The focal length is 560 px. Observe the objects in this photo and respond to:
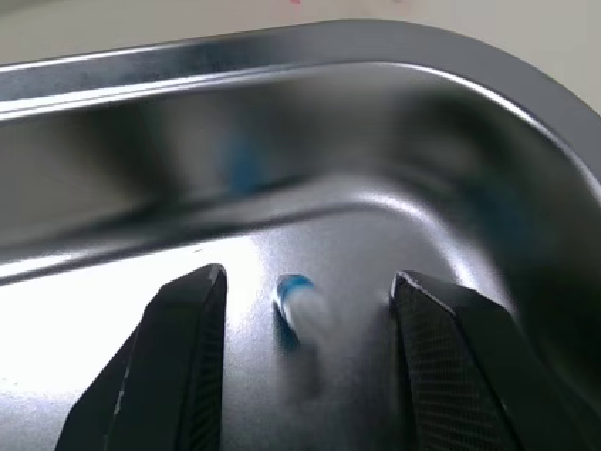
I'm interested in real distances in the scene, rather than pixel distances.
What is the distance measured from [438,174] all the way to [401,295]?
0.026 metres

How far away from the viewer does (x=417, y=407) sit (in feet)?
0.298

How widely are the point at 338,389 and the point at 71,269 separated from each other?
0.175 ft

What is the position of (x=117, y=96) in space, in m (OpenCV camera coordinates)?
(-0.030, -0.021, 0.089)

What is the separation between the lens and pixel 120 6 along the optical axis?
0.135m

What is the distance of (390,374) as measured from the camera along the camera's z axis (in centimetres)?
10.2

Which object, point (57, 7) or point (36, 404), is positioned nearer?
point (36, 404)

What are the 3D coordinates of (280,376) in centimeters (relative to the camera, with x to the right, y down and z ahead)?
(-0.4, 2.7, 9.9)

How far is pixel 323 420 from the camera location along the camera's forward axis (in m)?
0.097

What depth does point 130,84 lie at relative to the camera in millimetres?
90

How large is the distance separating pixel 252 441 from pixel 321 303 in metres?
0.028

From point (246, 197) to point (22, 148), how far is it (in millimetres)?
41

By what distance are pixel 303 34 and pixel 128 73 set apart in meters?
0.031

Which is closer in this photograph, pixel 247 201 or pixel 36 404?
pixel 36 404

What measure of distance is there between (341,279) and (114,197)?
0.150 ft

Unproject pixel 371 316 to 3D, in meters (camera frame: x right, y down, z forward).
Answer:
(0.013, 0.018, 0.107)

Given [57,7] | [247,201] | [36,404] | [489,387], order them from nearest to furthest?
1. [489,387]
2. [36,404]
3. [247,201]
4. [57,7]

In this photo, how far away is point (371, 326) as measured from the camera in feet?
0.348

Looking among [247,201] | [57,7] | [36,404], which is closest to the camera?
[36,404]

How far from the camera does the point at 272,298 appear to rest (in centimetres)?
10.5

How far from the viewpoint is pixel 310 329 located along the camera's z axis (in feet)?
0.336

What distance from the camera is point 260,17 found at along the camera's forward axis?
0.460 feet

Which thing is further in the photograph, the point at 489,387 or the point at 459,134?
the point at 459,134
